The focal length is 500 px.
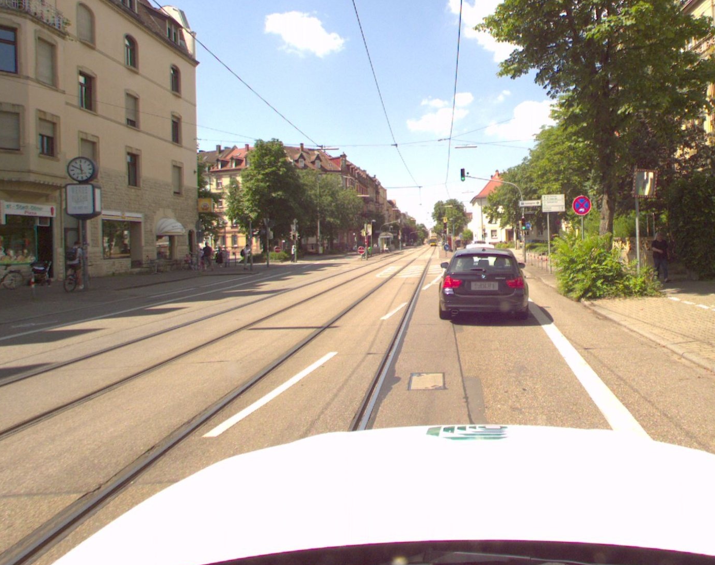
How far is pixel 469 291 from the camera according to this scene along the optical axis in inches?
351

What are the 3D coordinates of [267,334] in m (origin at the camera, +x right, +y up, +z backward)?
(-1.45, -0.86, -9.39)

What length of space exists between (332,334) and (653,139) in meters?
14.2

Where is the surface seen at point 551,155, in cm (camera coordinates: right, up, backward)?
(1623, 1040, -3867)

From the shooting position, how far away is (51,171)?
24635 mm

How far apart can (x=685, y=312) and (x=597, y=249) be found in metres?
3.91

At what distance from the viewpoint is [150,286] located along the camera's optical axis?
25.9 metres

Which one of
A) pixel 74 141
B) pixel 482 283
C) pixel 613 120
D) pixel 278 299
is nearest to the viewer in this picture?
pixel 482 283

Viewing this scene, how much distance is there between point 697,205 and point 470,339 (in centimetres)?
1048

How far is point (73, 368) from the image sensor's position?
25.6ft

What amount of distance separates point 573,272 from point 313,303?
283 inches

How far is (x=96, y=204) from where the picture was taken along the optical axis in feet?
71.1

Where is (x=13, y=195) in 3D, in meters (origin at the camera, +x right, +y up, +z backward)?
(-13.79, 3.70, -23.93)

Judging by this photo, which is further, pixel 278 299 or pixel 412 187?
pixel 412 187

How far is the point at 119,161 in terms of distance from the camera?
31184 mm

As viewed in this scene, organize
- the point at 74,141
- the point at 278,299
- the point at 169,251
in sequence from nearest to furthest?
the point at 278,299 → the point at 74,141 → the point at 169,251

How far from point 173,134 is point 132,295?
65.1 ft

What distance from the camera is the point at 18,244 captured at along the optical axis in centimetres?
2453

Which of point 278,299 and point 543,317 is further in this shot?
point 278,299

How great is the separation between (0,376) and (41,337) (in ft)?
12.3

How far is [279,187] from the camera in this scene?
57.0 m

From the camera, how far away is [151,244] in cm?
3445

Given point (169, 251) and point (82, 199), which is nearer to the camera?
point (82, 199)
